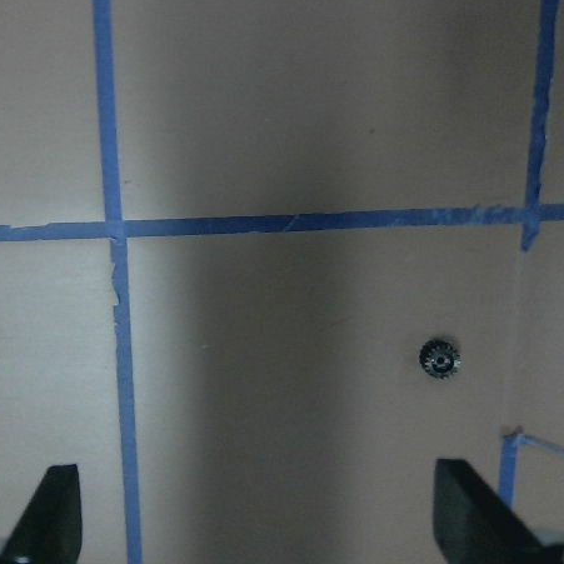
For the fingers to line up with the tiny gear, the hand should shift 13 cm right.
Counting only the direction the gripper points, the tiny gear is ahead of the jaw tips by 19 cm.
